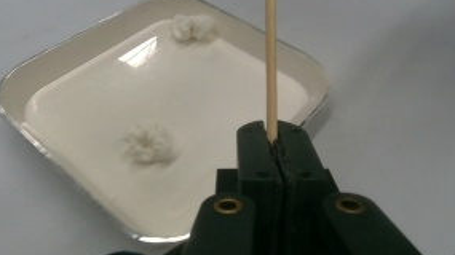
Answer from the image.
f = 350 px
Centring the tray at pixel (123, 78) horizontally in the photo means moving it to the right.
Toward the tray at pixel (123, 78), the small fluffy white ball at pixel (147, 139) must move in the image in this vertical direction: up.
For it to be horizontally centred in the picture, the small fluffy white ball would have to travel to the right.
